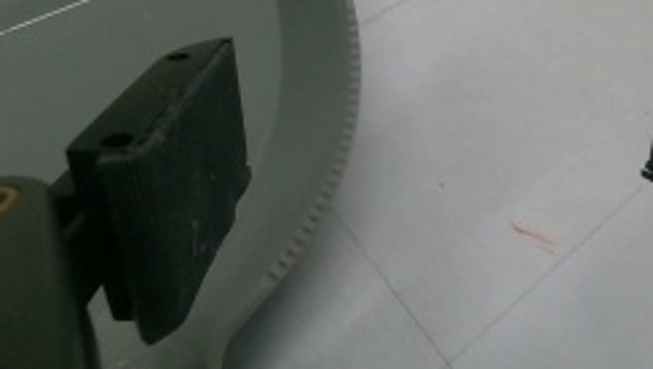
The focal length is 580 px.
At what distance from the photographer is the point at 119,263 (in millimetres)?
83

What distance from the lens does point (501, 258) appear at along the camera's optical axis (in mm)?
153

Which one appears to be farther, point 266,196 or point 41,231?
point 266,196

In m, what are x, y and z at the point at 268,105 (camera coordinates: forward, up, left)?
(0.166, 0.022, 0.016)

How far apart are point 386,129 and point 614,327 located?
0.081 metres

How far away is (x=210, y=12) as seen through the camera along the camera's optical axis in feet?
0.577

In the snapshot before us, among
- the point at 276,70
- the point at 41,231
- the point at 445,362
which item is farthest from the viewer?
the point at 276,70

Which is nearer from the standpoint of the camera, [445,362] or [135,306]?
[135,306]

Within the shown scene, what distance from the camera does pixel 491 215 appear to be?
0.157 meters

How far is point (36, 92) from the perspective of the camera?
16.5cm

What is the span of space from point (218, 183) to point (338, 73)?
7.4 centimetres

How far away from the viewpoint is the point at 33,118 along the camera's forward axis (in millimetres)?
163

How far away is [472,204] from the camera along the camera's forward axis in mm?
158

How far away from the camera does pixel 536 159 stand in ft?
0.535

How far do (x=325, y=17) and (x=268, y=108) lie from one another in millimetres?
33

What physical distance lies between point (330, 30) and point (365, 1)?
0.018m

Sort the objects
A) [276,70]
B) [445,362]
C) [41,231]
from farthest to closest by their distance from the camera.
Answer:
[276,70] > [445,362] > [41,231]

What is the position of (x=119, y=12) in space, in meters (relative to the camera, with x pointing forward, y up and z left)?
(0.175, 0.050, 0.059)

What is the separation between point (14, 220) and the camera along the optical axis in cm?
7.3

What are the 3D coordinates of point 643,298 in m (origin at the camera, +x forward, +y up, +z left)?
(0.150, -0.031, -0.086)

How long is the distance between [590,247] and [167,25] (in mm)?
137

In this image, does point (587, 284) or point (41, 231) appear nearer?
point (41, 231)

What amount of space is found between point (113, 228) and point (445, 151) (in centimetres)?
10.5
